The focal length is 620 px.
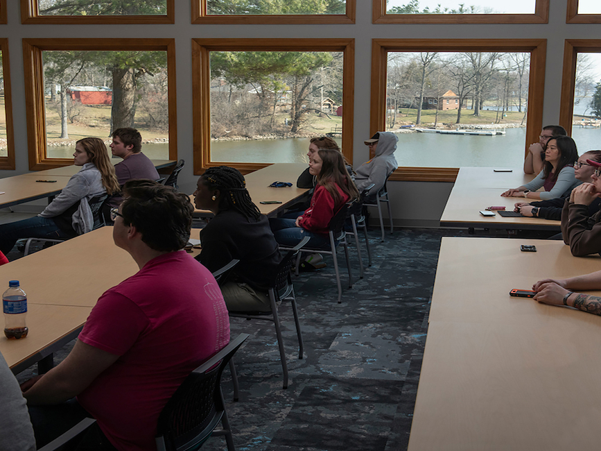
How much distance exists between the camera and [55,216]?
4808 millimetres

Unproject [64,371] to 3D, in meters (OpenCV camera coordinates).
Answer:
(-0.64, 0.40, 1.71)

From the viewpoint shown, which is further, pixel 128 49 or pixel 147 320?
pixel 128 49

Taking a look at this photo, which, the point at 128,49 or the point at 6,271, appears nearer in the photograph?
the point at 6,271

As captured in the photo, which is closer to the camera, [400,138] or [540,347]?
[540,347]

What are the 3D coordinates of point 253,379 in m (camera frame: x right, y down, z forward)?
(-0.25, 0.81, 3.26)

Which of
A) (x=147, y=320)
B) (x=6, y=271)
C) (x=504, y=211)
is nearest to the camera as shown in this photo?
(x=147, y=320)

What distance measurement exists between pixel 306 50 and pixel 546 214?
4445mm

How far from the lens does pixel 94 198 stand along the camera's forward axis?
15.5ft

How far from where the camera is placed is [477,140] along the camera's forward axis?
24.7 feet

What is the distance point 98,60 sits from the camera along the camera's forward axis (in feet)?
26.4

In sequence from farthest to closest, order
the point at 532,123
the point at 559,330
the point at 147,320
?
the point at 532,123 > the point at 559,330 > the point at 147,320

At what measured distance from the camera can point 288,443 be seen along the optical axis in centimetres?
261

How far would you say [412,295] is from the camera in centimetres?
476

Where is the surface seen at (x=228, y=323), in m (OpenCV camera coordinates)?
(-0.22, 0.31, 1.95)

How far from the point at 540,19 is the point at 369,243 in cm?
319

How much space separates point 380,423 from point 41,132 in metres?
6.98

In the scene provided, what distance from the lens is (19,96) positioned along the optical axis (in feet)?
26.6

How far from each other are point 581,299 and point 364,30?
224 inches

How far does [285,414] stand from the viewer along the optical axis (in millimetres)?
2876

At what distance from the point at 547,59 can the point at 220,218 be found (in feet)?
17.9

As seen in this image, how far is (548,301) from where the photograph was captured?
2.28 metres

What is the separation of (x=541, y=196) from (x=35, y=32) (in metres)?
6.53
